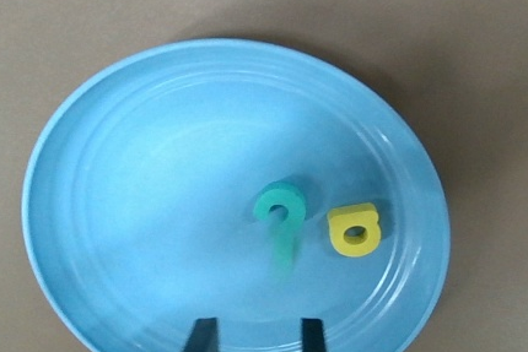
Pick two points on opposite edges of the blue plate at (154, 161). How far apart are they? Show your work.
Real size ~ 19.6 cm
Opposite edges: (32, 152), (439, 289)
Size in the image = sqrt((439 - 32)**2 + (289 - 152)**2) = 429 px
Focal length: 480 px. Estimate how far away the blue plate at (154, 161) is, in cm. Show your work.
Distance from the camera = focal length * real size / size in the image = 480 * 19.6 / 429 = 21.9 cm
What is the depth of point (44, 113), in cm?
22.7
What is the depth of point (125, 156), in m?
0.227
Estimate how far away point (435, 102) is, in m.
0.215
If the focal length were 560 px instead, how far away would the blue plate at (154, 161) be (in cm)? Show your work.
Distance from the camera = focal length * real size / size in the image = 560 * 19.6 / 429 = 25.6 cm
